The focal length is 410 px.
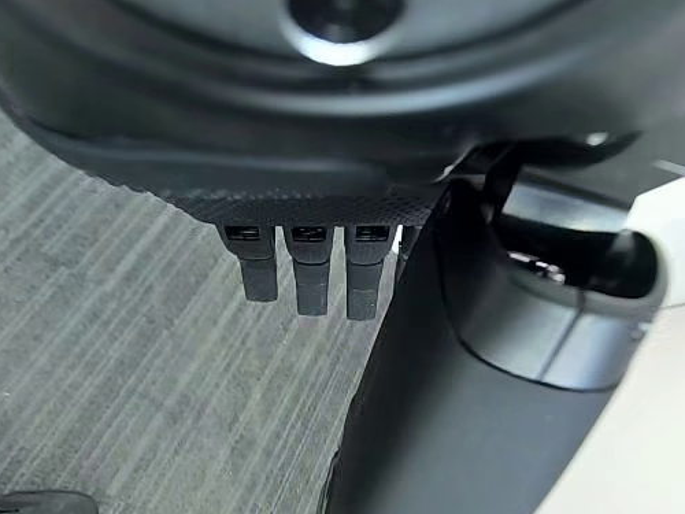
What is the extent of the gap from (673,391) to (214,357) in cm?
65.9

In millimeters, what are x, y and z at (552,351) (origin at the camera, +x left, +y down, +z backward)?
(-27, 12, -52)

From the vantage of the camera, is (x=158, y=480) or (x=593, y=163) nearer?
(x=593, y=163)

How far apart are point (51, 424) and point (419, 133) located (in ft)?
1.914

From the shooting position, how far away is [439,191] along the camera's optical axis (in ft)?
0.286

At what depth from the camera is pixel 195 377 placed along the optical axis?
0.567 meters

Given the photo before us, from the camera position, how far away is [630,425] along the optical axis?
0.586 m

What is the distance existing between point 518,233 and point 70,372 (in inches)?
22.68

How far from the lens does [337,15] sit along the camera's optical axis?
0.158 ft

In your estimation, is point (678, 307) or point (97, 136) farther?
point (678, 307)

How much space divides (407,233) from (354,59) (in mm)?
74

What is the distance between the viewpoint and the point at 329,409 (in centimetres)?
66.9

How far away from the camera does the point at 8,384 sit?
458mm

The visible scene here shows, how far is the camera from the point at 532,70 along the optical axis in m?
0.049

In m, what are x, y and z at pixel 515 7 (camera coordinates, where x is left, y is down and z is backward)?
(-0.018, -0.026, -0.046)

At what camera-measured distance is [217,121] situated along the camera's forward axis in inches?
2.13

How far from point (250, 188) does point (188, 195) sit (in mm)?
12

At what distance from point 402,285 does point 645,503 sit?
0.669 m

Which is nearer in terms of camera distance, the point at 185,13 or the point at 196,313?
the point at 185,13

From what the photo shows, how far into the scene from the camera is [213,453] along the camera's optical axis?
1.815 feet

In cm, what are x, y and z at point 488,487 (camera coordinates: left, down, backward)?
(-2.2, 3.5, -6.0)
